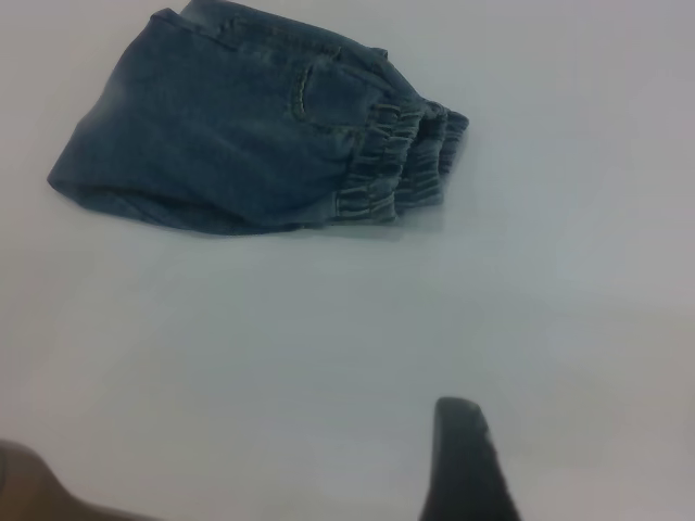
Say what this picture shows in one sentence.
A folded blue denim garment with a gathered, elastic-looking edge lies on a plain white surface.

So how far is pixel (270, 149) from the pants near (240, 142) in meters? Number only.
0.026

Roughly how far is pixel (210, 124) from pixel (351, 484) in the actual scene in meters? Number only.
0.316

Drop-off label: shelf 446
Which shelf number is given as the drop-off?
The drop-off is shelf 446.

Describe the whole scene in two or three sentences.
A dark blue denim garment is folded on a smooth, pale surface, toward the upper left of the view. The rest of the surface is mostly empty. A dark, blurry finger-like shape pokes in at the bottom, and something brown shows in the lower left corner.

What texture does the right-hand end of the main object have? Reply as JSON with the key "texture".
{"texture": "gathered and ribbed"}

